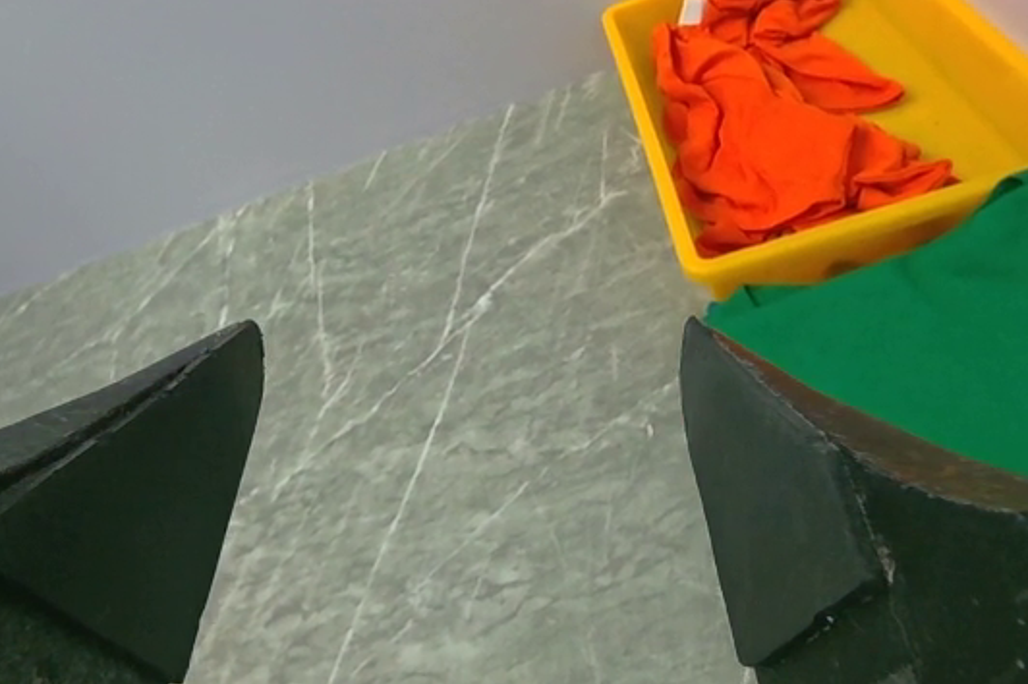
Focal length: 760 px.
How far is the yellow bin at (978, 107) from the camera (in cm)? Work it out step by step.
Real size ≈ 24.7 cm
Opposite edges: (649, 169), (1003, 35)
Apparent size = √((1003 − 649)² + (169 − 35)²) = 379 px
Depth = focal length × real size ÷ apparent size = 760 × 24.7 ÷ 379 = 49.5 cm
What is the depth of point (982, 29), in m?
0.509
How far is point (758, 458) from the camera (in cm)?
10.4
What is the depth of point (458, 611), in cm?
43.9
